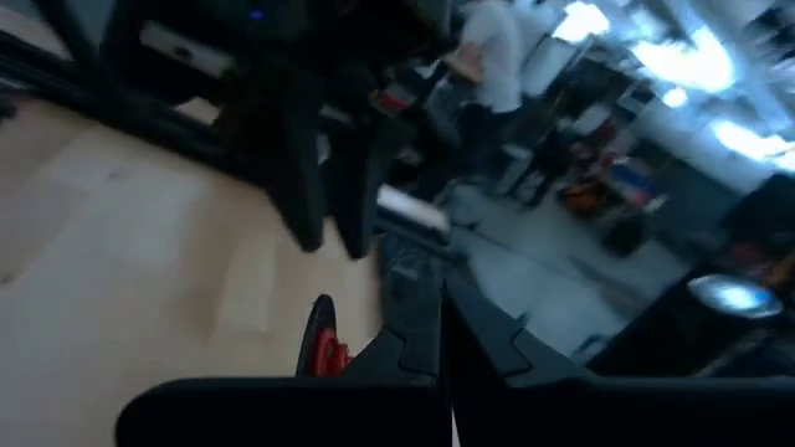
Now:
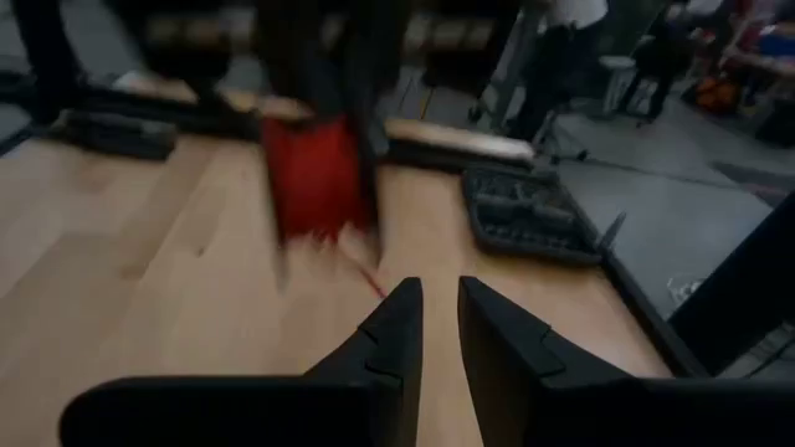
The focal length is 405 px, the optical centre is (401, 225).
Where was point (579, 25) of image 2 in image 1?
[494, 110]
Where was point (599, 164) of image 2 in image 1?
[485, 238]
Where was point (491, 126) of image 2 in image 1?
[397, 177]
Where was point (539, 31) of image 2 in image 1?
[461, 104]
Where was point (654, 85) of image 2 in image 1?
[539, 179]
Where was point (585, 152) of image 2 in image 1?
[476, 223]
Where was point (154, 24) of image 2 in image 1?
moved
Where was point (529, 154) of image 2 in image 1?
[446, 228]
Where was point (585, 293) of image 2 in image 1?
hidden
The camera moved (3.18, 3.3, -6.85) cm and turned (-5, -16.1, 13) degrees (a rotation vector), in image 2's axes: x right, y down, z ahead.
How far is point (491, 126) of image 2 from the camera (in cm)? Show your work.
In image 1: (397, 177)
Lens distortion: small
With the camera's turn undone = (397, 177) rotated by (5, 16.1, -13) degrees = (498, 127)
Disparity in x = 498 - 491 = 7 px, too small to triangulate
Depth ≈ 306.2 cm
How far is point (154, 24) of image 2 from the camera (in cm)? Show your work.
In image 1: it moved, so can't triangulate
Depth ≈ 18.5 cm
